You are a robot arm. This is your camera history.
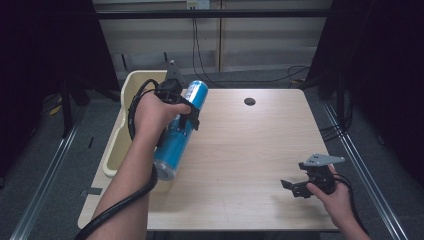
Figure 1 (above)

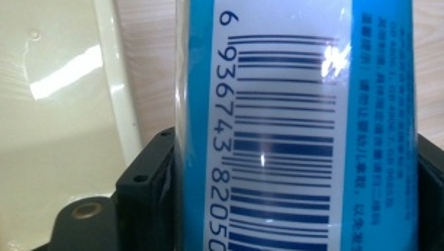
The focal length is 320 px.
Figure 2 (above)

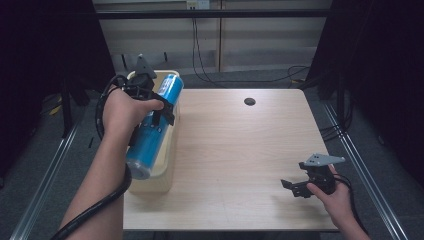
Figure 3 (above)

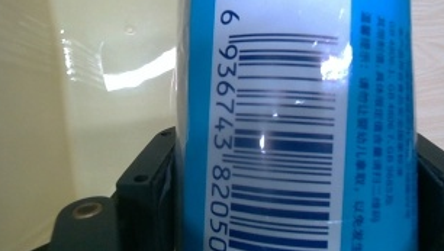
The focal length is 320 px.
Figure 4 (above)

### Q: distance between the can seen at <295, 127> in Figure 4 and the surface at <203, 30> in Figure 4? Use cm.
2.7 centimetres

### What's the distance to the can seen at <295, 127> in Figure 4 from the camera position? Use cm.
5.8 centimetres

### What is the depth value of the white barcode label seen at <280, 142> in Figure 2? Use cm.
5.8 centimetres

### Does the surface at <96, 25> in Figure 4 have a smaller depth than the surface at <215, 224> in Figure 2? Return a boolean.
False

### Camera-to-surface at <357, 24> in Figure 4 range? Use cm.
5.8 centimetres

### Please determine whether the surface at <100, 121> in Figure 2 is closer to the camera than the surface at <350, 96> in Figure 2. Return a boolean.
False

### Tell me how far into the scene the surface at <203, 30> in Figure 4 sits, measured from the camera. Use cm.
6.5 centimetres

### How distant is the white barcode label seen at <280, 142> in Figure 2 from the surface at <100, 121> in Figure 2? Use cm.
27.8 centimetres

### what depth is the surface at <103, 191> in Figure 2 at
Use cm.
31.3 centimetres

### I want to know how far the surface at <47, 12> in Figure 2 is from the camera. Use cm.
29.2 centimetres

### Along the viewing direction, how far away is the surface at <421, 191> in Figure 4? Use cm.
7.2 centimetres

